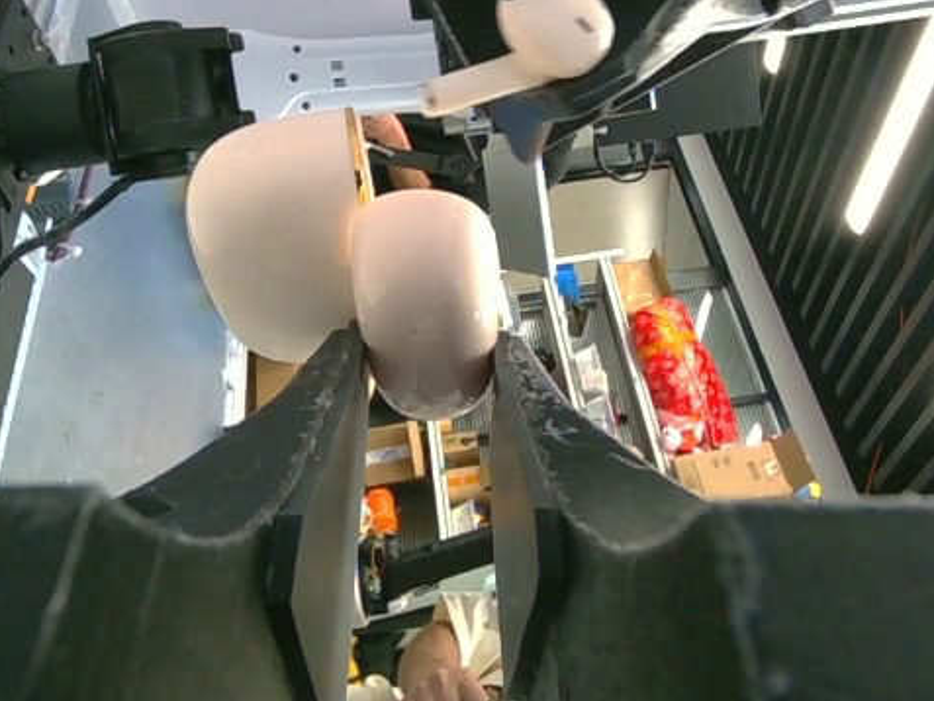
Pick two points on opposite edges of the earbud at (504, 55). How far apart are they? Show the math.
True span ≈ 3.3 cm
Opposite edges: (423, 101), (602, 0)
Span in pixels = √((602 − 423)² + (101 − 0)²) = 206 px
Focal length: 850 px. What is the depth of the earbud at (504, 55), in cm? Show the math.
Distance = focal length × true span ÷ span in pixels = 850 × 3.3 ÷ 206 = 13.6 cm
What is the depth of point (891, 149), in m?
3.414
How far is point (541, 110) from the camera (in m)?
0.145
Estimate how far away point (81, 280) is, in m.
0.604
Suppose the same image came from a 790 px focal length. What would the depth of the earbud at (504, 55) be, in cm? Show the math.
Distance = focal length × true span ÷ span in pixels = 790 × 3.3 ÷ 206 = 12.7 cm
